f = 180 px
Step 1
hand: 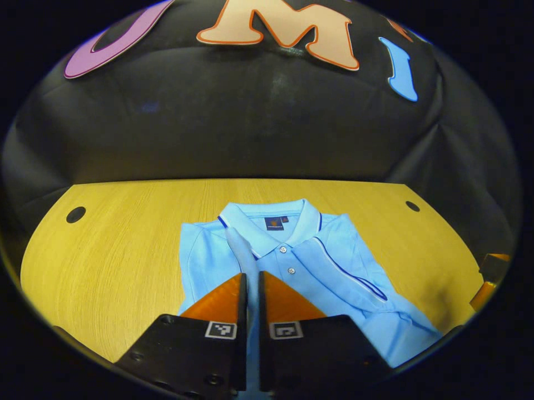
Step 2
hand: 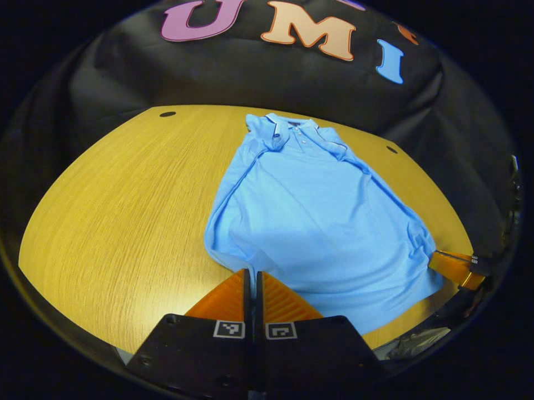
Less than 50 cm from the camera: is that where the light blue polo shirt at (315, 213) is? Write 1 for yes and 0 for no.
1
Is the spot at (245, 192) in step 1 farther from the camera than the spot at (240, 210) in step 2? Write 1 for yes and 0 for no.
1
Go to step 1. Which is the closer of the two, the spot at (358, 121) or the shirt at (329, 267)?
shirt at (329, 267)
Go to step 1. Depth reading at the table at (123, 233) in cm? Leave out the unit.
18.9
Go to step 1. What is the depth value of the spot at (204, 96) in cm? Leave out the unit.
24.0
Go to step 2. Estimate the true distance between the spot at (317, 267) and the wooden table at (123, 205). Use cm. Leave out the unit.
25.5
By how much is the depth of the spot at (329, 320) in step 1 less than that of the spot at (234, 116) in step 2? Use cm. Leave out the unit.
40.2
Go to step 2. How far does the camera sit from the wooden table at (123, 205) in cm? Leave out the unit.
18.0
